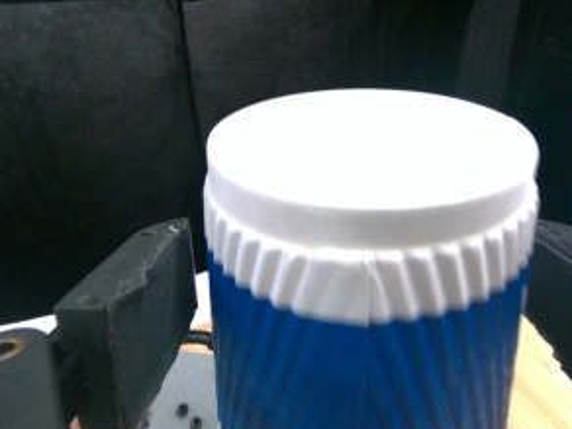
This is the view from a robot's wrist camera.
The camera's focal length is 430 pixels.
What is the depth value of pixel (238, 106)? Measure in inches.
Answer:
48.1 inches.
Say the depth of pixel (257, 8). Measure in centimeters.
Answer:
110.6 centimeters.
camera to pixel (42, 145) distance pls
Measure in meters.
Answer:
1.089 meters.
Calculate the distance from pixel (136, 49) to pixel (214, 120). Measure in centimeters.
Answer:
26.3 centimeters.
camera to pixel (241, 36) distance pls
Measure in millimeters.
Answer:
1131 millimeters.
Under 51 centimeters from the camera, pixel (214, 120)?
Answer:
No.
